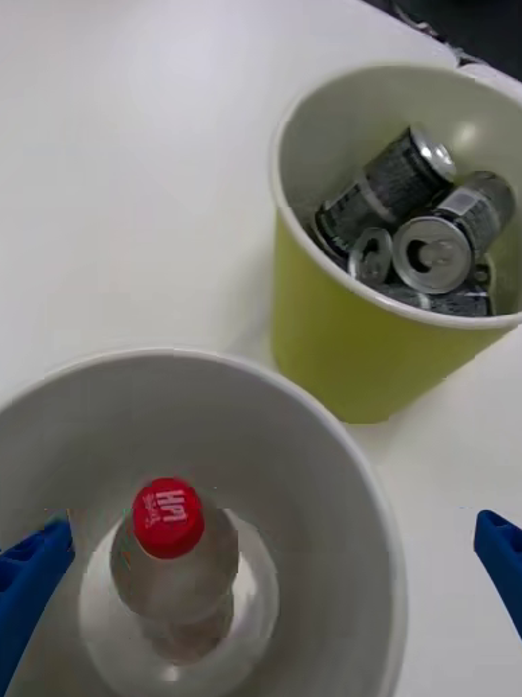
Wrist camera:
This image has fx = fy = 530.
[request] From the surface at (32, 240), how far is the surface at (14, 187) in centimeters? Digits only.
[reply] 7.5
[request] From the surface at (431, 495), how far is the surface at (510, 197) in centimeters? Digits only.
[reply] 25.6
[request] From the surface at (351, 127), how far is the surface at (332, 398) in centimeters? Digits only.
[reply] 20.9
